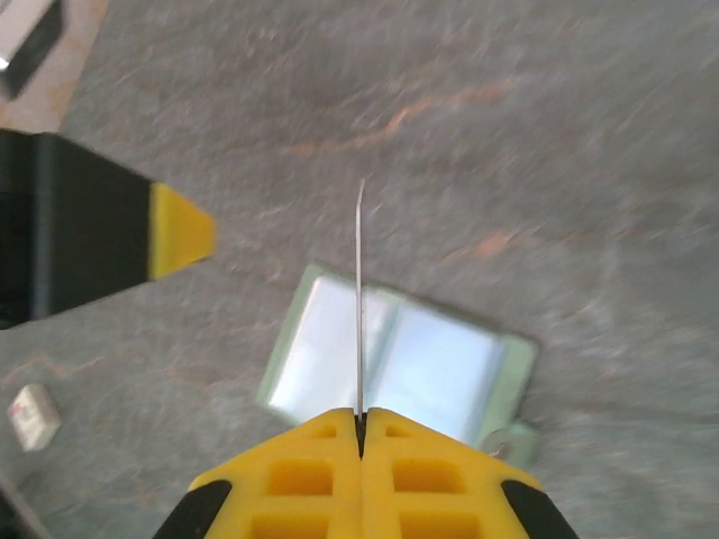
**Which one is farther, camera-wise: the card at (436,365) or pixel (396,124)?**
pixel (396,124)

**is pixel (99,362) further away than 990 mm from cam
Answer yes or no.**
no

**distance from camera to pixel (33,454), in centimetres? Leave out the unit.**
42

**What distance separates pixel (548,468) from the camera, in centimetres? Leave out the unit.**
22

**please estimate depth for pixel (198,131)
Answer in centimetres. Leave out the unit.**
40

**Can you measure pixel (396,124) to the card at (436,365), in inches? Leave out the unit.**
7

